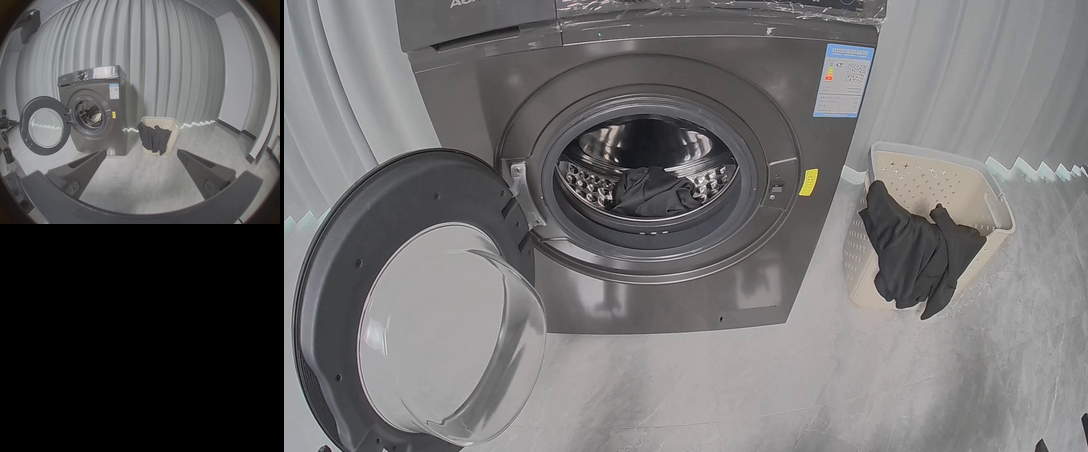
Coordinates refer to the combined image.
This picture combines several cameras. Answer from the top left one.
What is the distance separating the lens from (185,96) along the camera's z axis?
3.755 ft

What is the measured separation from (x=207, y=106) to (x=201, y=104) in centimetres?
20.5

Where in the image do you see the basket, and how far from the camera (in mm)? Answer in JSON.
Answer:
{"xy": [172, 123], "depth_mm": 852}

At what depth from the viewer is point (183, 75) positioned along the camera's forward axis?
1.061 m

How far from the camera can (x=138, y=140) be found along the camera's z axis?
1.014 meters

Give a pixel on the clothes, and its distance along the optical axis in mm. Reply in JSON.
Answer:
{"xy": [153, 137], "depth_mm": 633}

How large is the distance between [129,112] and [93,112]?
52.5 centimetres

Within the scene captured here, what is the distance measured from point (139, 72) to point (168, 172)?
3.858 ft

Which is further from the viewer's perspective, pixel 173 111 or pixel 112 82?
pixel 173 111

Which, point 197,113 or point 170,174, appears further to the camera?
point 197,113

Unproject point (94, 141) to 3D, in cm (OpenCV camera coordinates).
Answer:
(-44.0, 28.5, 63.7)

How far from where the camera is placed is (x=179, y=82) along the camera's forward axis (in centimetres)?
107.3

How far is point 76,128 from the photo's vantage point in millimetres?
594

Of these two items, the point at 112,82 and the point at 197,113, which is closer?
the point at 112,82

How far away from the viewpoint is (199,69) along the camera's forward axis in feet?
3.246

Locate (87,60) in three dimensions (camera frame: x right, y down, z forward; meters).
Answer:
(-0.777, -0.759, 0.837)

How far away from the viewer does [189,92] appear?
115.4 centimetres

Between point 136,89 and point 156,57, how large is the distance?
54.5cm

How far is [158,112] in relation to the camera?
3.963 feet
